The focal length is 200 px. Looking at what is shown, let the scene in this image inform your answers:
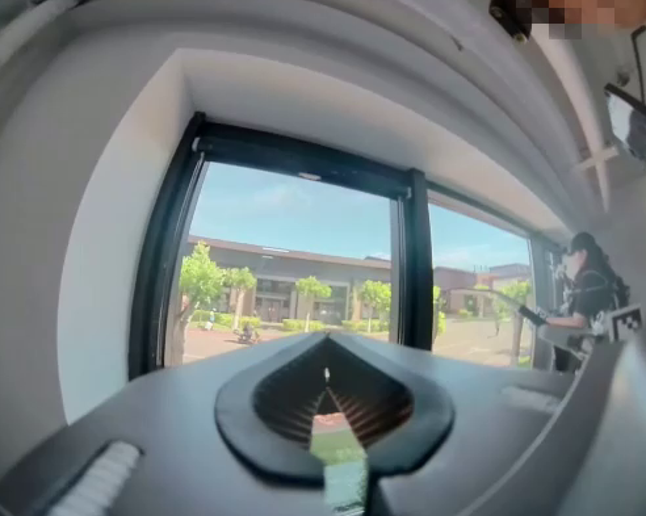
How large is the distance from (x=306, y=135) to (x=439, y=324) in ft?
2.955

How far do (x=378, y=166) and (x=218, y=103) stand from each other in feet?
1.978

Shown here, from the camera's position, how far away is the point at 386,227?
0.813 meters

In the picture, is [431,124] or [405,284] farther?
[405,284]

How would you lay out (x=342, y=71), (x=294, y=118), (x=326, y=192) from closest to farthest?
(x=342, y=71)
(x=294, y=118)
(x=326, y=192)

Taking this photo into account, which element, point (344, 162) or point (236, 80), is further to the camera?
point (344, 162)

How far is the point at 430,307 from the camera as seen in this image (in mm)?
656

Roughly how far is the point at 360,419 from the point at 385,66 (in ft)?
2.363

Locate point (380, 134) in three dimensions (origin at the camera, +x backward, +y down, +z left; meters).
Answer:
(-0.579, -0.408, -0.192)

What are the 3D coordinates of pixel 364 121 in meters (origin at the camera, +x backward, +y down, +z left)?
(-0.533, -0.422, -0.130)

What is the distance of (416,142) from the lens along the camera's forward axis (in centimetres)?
58.9

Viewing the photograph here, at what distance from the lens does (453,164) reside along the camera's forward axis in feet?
2.181

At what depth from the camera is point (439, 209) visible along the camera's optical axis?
2.747ft

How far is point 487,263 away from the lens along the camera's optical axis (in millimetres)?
927

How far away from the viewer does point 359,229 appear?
769 mm

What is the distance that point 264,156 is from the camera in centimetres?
56.6

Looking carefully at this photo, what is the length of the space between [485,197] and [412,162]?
20.85 inches

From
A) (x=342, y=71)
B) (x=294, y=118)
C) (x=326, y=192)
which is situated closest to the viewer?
(x=342, y=71)

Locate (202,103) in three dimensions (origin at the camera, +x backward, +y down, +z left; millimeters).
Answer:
(-454, -471, 372)

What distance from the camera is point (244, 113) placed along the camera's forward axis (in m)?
0.518

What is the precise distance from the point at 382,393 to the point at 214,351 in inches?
25.53

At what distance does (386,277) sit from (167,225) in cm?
76.4
